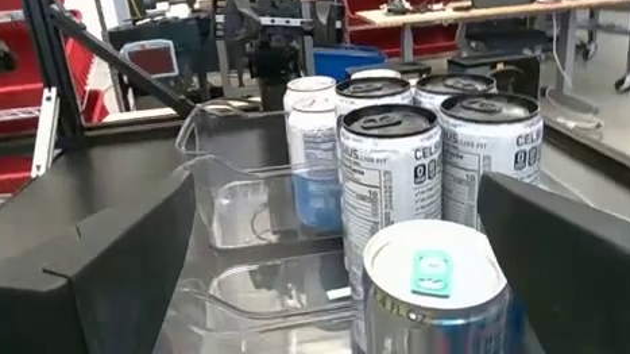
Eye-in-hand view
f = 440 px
1. Tell me how to nudge the arm so it's aiming right at the blue-and-silver soda can at (x=436, y=300). In cm, please.
About 3.8 centimetres to the right and 5.4 centimetres down.
